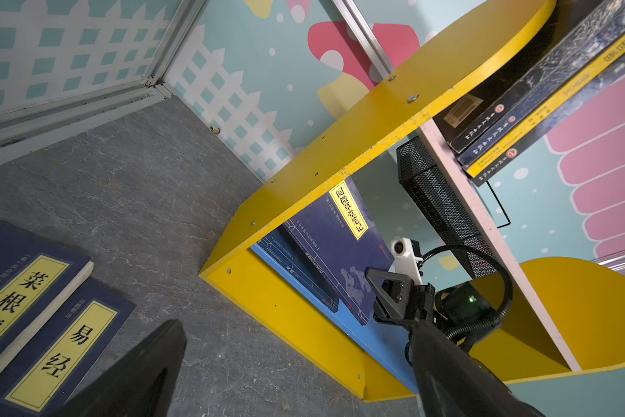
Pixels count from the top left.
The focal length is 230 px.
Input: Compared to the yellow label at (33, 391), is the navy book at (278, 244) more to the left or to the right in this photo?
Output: Right
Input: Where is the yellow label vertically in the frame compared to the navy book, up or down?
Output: Down
